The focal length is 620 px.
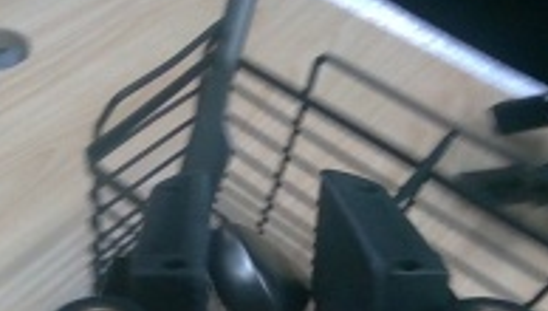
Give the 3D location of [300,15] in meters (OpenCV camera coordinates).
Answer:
(0.020, -0.115, 0.525)

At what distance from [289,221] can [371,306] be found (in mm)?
296

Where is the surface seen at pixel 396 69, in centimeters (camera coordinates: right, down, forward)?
(9.4, -6.6, 50.2)

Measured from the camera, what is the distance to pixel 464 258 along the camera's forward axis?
376 millimetres

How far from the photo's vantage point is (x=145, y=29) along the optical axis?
0.475m

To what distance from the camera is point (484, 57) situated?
1.360 meters

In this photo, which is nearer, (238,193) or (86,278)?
(86,278)

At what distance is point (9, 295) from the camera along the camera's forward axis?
0.296m

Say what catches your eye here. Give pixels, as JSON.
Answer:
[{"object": "spoon", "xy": [255, 278]}]

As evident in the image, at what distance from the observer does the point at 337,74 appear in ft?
1.578

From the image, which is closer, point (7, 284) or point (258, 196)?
point (7, 284)

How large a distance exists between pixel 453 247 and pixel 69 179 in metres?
0.235

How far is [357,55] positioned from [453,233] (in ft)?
0.580

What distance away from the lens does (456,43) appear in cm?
136.8

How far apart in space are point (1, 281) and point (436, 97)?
34.1 cm

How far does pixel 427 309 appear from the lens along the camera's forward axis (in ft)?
0.256

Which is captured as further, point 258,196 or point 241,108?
point 241,108

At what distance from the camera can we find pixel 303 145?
1.387 ft
